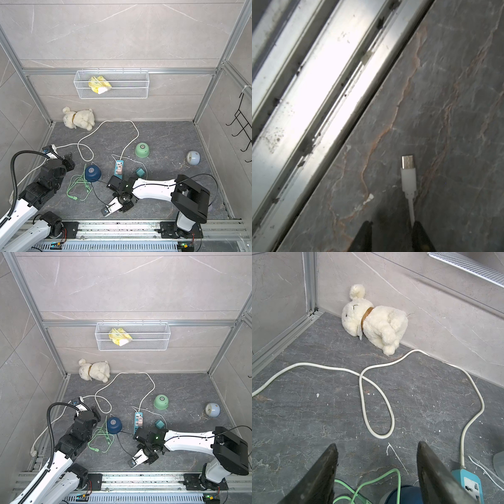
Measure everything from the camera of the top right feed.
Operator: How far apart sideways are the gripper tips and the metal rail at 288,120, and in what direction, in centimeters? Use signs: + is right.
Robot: -6.8
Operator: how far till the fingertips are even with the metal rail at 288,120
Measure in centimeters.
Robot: 3.1
